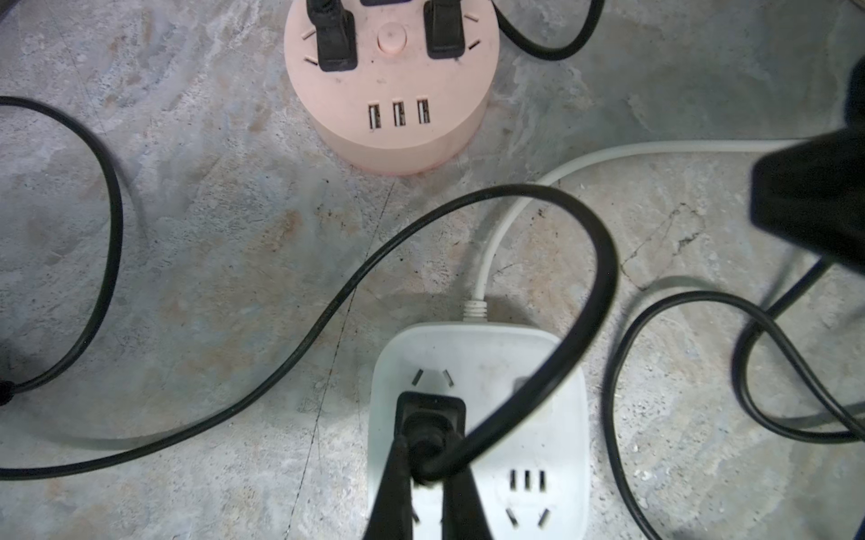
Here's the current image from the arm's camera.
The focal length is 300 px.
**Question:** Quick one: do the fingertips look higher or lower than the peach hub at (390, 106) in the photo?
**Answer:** lower

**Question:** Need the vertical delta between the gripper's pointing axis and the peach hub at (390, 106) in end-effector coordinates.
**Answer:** 90 mm up

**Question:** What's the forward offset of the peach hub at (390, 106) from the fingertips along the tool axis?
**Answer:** 102 mm

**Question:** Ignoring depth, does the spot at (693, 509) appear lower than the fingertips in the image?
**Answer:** yes

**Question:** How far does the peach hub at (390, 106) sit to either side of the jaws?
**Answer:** 17 mm to the left

